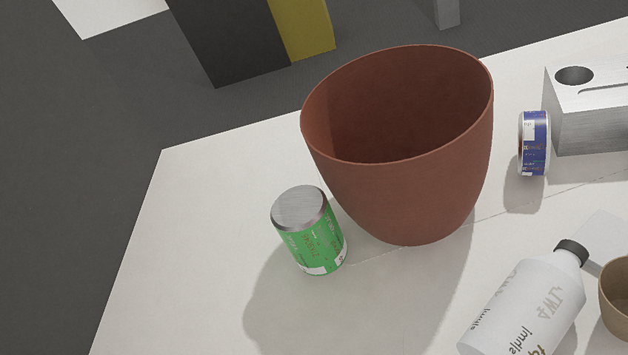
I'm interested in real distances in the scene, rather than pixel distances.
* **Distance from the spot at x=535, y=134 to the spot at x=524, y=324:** 24.1 cm
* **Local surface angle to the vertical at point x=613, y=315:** 8°
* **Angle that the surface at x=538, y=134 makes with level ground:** 33°
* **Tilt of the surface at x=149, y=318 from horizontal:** 0°
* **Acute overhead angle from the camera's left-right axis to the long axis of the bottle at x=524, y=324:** 43°
